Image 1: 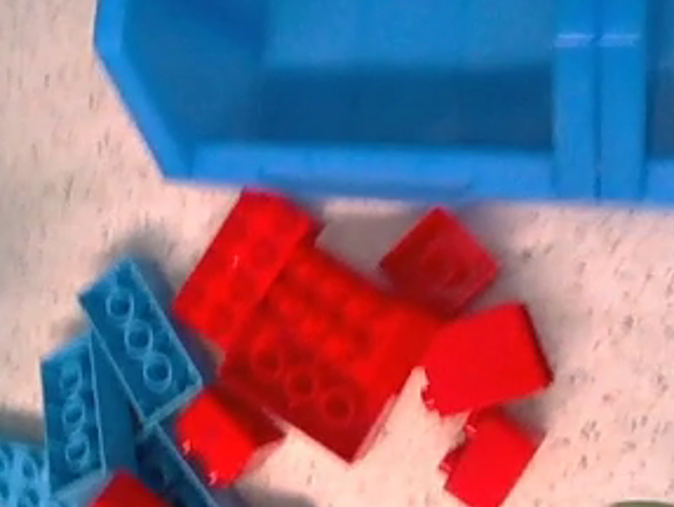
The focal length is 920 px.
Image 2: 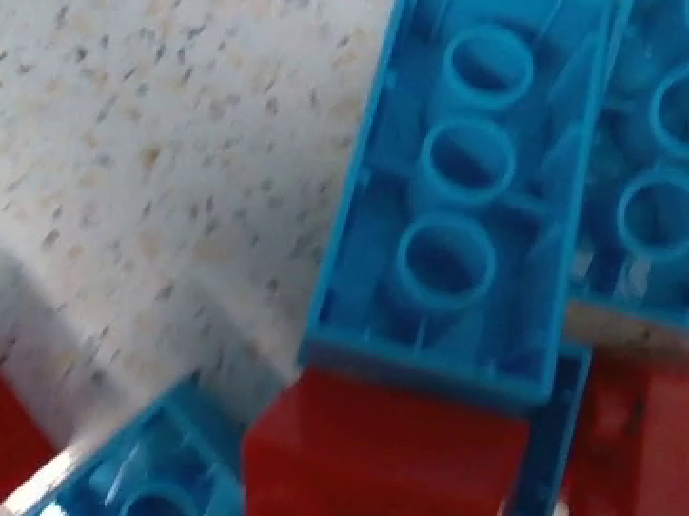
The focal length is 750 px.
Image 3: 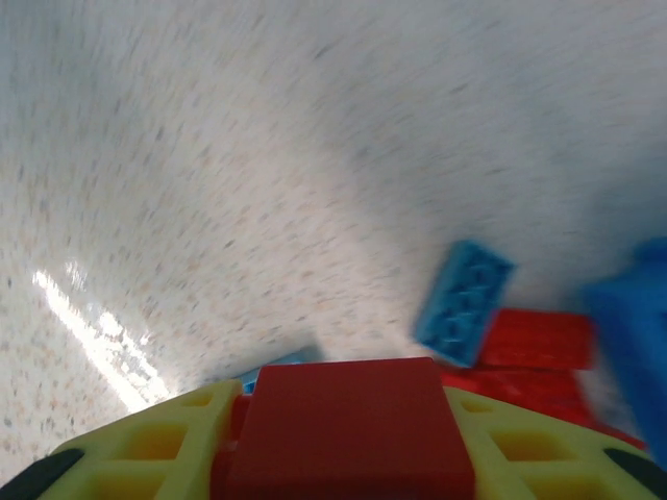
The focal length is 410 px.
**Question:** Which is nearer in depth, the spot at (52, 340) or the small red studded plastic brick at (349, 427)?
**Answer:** small red studded plastic brick at (349, 427)

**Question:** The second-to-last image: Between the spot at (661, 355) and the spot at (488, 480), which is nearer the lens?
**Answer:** spot at (488, 480)

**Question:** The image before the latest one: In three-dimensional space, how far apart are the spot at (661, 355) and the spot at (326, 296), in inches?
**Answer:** 2.4

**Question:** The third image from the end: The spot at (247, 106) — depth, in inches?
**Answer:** 14.7

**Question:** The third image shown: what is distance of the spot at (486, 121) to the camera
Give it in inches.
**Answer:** 9.8

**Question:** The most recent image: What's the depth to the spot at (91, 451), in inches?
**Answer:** 2.4

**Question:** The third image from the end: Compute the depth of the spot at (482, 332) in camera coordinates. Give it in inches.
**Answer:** 12.8

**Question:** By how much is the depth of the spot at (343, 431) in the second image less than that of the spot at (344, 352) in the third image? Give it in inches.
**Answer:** 5.7

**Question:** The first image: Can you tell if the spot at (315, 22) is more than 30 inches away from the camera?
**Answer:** no

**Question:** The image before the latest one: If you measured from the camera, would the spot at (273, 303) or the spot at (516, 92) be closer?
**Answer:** spot at (516, 92)

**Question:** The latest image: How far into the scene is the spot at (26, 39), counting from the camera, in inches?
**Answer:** 8.7

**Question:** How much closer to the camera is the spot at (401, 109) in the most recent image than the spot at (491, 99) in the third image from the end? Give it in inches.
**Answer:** 4.4

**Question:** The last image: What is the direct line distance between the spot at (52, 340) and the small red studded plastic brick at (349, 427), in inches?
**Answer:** 8.6

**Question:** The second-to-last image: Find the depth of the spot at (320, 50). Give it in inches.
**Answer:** 5.4

